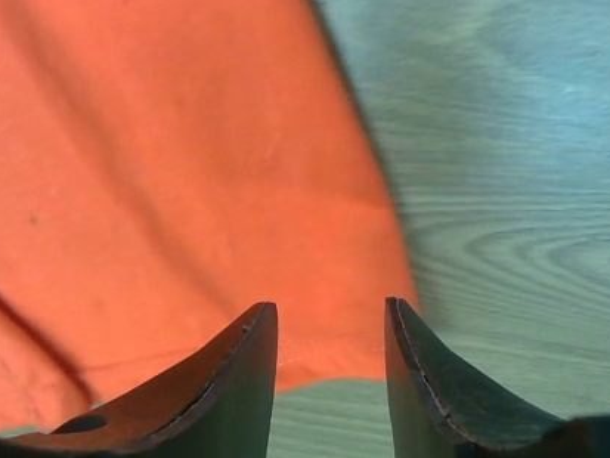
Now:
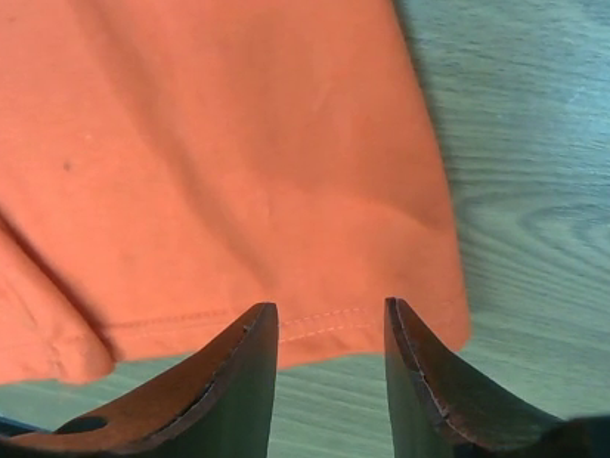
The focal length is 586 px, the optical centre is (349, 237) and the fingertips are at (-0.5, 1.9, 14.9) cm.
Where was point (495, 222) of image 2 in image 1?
[443, 249]
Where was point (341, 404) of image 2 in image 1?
[315, 427]
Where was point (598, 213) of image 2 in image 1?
[536, 235]
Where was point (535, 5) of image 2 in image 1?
[460, 54]
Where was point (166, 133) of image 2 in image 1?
[128, 185]
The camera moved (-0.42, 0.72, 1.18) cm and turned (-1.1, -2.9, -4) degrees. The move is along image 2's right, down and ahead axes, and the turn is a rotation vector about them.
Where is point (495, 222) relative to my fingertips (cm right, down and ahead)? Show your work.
In image 1: (443, 249)
Lens distortion: small
With the camera's turn undone = (443, 249) rotated by (1.1, 2.9, 4) degrees = (473, 245)
Disparity in y = 245 - 222 = 23 px
Pixels from centre = 245 - 237 = 8 px
Depth = (focal length × move down - pixels from centre × move ahead) / disparity = (586 × 0.72 - 8 × 1.18) / 23 = (421.92 - 9.44) / 23 = 412.48 / 23 = 17.9 cm
Right of the camera = (x - centre x) × depth / focal length = (495 - 349) × 17.9 / 586 = 4.5 cm
Down from the camera = (y - centre y) × depth / focal length = (222 - 237) × 17.9 / 586 = -0.5 cm
From the fingertips = (right, down, depth) - fingertips = (4.5, -0.5, 17.9) - (-0.5, 1.9, 14.9) = (5.0, -2.4, 3.0) cm
Would closing now pinch that exact spot? no
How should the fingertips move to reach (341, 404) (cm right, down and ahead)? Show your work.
In image 1: (315, 427)
Lens distortion: small
With the camera's turn undone = (315, 427) rotated by (1.1, 2.9, 4) degrees = (332, 412)
Disparity in x = 332 - 341 = -9 px, too small to triangulate
Depth by eye ≈ 24.5 cm
Right of the camera = (x - centre x) × depth / focal length = (341 - 349) × 24.5 / 586 = -0.3 cm
Down from the camera = (y - centre y) × depth / focal length = (404 - 237) × 24.5 / 586 = 7.0 cm
From the fingertips = (right, down, depth) - fingertips = (-0.3, 7.0, 24.5) - (-0.5, 1.9, 14.9) = (0.2, 5.1, 9.6) cm
Would closing now pinch that exact spot? no
